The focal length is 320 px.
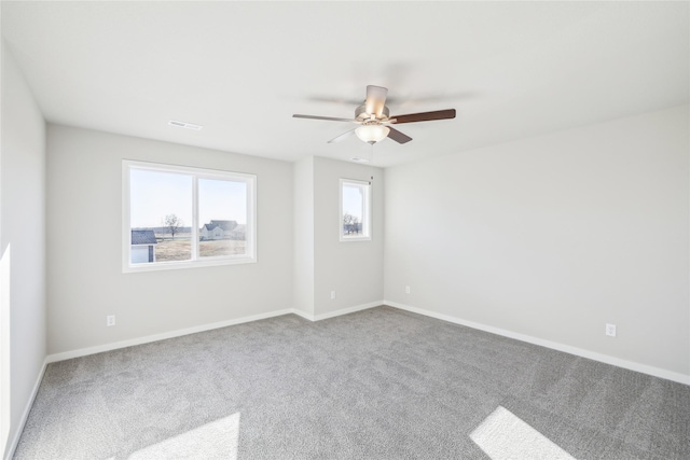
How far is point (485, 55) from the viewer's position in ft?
6.66

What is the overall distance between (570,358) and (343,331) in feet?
8.41

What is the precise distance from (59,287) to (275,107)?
2.93 m

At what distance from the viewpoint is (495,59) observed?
208 centimetres

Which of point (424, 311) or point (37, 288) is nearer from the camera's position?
point (37, 288)

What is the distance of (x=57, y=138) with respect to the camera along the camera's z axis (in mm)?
3314

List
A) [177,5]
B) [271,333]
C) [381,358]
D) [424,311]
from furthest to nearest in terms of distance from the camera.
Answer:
[424,311] → [271,333] → [381,358] → [177,5]

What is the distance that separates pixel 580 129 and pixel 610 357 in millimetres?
2379

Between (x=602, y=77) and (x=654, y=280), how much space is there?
2.03 metres

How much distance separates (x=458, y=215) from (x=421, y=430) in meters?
3.09

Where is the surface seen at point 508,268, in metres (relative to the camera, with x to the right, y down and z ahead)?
(2.08, 0.49, 4.06)

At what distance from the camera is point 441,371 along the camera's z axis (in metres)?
3.08

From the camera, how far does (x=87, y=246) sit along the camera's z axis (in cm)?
348

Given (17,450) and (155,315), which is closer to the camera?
(17,450)

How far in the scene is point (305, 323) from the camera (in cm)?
459

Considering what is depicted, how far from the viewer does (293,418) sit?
2.32 m

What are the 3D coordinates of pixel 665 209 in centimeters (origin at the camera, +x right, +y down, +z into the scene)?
(296, -19, 295)

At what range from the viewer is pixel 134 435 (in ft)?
6.98

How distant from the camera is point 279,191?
16.5ft

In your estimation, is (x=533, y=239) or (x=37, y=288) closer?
(x=37, y=288)

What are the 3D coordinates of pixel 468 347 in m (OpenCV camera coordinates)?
(1.42, 1.35, 3.68)

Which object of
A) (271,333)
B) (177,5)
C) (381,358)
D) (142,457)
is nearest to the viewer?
(177,5)

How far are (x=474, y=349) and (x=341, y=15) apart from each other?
348cm
